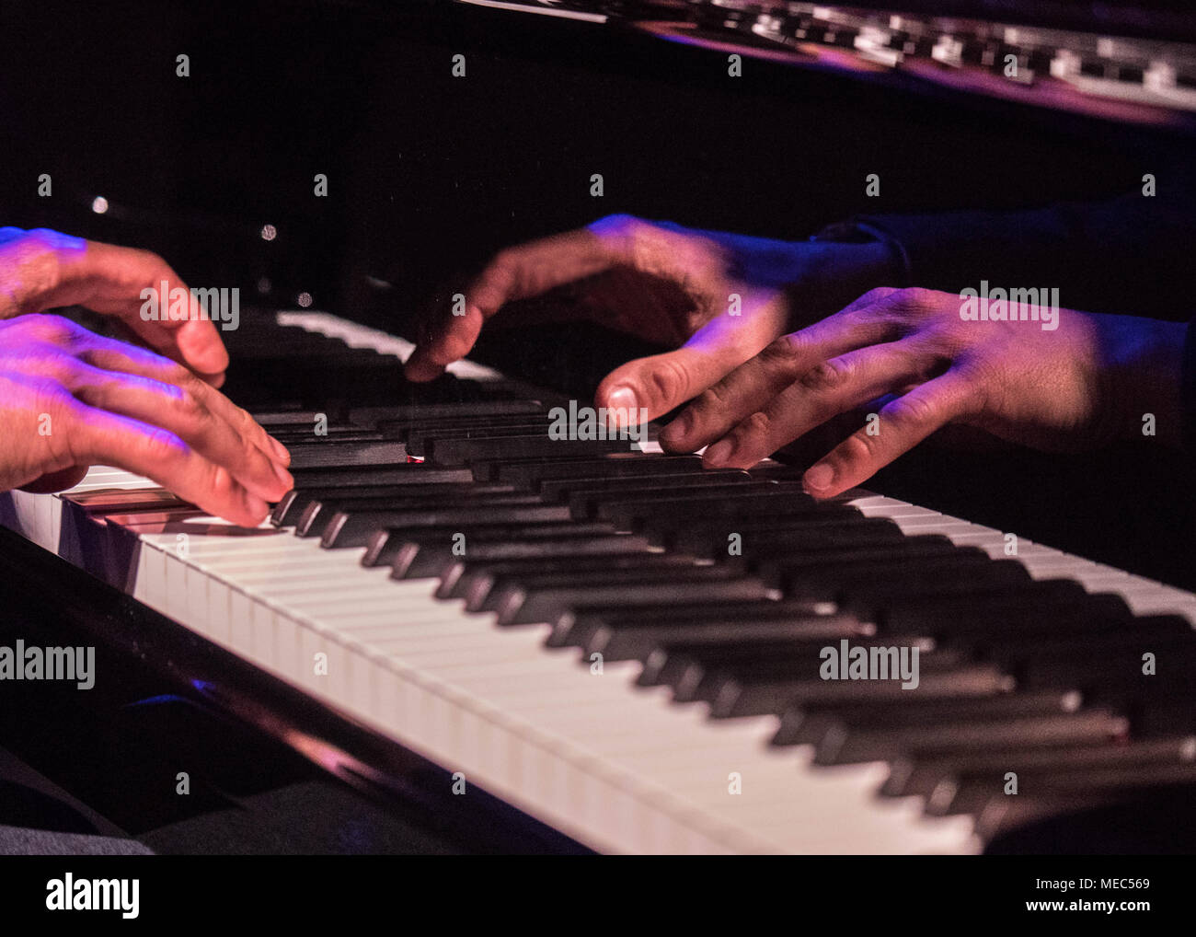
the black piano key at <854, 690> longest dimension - 8 centimeters.
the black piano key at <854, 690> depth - 60 centimeters.
